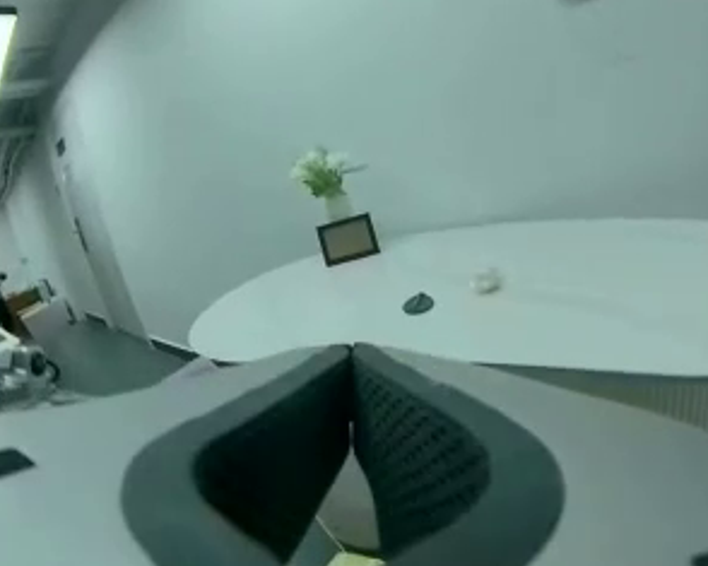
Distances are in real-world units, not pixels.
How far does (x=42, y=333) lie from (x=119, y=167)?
10.608ft

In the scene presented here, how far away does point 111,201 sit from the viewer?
224.7 cm

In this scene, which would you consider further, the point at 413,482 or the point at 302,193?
the point at 302,193

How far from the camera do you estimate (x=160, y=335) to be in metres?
2.607

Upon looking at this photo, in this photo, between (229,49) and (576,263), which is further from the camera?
(229,49)

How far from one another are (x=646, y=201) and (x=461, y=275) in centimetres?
47.3

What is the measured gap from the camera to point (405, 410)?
3.72 inches

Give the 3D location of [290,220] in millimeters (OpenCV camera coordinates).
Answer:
(-233, -222, 1306)

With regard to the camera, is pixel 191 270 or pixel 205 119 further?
pixel 191 270

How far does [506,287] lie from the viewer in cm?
60.4

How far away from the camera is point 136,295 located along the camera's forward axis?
2605 mm

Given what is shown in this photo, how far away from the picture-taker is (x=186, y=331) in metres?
2.262

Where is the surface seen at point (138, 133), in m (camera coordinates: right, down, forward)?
(-1.194, -0.753, 1.696)

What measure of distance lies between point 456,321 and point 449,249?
321mm

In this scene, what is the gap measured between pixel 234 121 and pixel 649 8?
1.331m

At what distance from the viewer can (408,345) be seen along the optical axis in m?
0.552

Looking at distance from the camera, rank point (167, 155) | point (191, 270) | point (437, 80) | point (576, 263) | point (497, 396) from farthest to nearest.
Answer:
point (191, 270) > point (167, 155) > point (437, 80) > point (576, 263) > point (497, 396)

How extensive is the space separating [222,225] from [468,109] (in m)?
1.171

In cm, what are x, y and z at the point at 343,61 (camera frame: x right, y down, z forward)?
(-3.1, -62.2, 90.1)

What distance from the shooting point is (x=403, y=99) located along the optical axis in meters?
0.870

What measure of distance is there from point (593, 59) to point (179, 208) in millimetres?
1813

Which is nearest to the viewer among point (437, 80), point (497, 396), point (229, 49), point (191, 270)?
point (497, 396)

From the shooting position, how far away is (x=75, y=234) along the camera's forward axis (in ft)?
10.262
